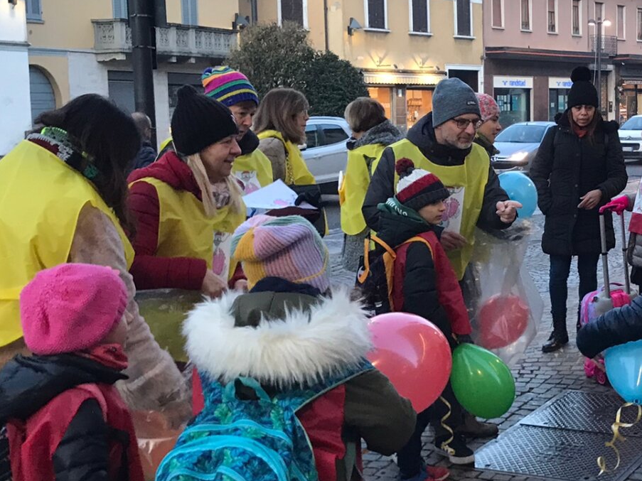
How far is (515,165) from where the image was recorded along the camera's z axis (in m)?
22.7

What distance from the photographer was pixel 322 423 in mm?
2460

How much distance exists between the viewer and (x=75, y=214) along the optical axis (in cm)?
321

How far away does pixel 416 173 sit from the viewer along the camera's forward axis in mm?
4694

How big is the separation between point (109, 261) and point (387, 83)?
34.9m

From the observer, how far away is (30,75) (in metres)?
32.1

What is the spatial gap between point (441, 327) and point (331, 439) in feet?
7.28

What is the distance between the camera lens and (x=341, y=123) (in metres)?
21.5

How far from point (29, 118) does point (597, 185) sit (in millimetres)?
26329

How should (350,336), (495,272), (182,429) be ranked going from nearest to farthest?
(350,336)
(182,429)
(495,272)

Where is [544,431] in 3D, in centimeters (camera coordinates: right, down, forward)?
(121, 105, 571)

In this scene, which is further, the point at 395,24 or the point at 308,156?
the point at 395,24

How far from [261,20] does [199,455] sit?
36.5 metres

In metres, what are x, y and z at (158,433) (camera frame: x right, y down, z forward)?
(-0.51, 0.62, 3.51)

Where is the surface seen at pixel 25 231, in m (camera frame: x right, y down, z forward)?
(-0.83, -0.03, 3.16)

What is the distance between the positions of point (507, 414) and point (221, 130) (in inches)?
113

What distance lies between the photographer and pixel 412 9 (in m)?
38.4

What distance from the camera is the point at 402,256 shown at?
462 cm

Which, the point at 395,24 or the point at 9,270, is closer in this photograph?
the point at 9,270

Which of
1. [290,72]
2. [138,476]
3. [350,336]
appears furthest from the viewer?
[290,72]

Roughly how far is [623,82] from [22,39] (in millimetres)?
30048

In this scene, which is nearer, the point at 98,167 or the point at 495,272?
the point at 98,167

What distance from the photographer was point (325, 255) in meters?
3.11
